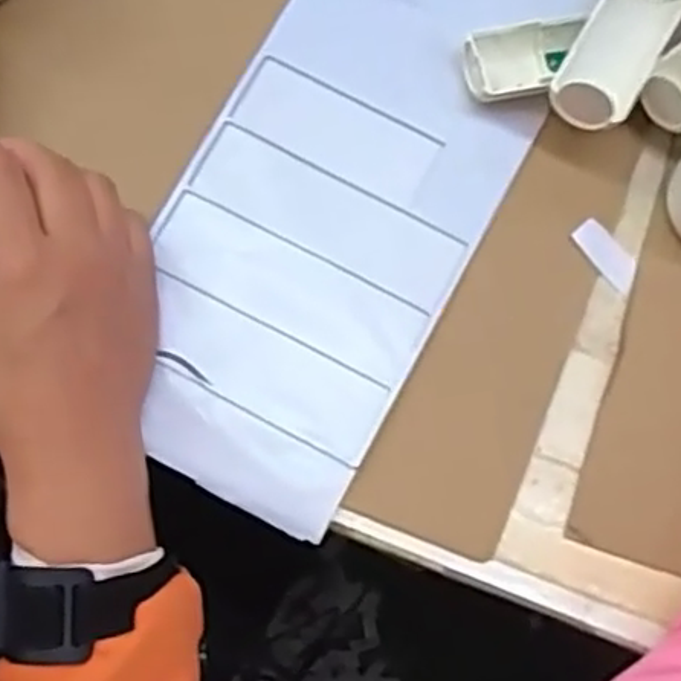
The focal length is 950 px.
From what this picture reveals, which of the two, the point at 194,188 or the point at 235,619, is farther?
the point at 235,619

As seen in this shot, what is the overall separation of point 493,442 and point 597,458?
44mm

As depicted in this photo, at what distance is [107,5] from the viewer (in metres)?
0.464

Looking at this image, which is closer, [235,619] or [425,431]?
[425,431]

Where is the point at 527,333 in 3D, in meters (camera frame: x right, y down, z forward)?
(0.080, -0.002, 0.418)

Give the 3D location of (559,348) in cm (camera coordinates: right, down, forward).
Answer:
(9.4, 0.4, 41.8)

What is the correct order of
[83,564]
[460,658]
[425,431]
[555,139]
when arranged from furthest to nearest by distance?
[460,658] > [555,139] > [425,431] > [83,564]

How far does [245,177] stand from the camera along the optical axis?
42.8cm

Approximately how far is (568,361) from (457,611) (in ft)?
2.349

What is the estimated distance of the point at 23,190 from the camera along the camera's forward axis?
371 millimetres

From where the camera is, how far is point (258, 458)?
39.4cm

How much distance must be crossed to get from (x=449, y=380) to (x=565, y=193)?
0.102 metres

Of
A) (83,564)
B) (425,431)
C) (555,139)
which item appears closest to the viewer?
(83,564)

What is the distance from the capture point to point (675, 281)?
0.433 meters

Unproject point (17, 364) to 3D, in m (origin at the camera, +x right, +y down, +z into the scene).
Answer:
(-0.120, 0.009, 0.348)

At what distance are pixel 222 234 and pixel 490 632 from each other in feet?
2.550

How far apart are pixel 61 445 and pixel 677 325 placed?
0.265 meters

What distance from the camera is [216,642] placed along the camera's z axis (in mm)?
1071

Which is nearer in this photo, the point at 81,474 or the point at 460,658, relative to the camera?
the point at 81,474

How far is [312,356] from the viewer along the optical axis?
40.8cm

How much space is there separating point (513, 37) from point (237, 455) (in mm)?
222

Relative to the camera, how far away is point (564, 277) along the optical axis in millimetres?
427

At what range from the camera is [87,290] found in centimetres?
35.3
